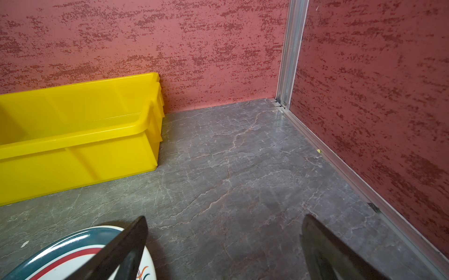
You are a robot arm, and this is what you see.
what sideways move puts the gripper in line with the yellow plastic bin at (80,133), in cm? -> Left by 18.9 cm.
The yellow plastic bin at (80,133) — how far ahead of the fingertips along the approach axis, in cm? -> Approx. 12.4 cm.
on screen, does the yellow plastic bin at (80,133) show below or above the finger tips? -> Above.
